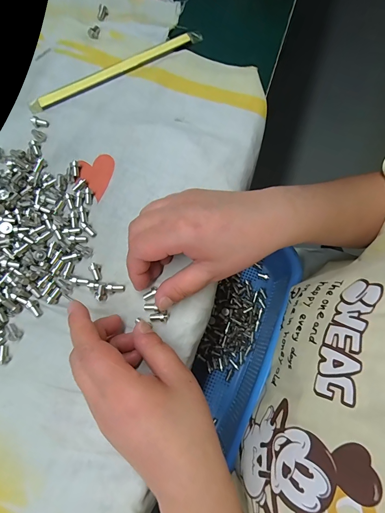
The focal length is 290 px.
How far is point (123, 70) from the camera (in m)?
0.311
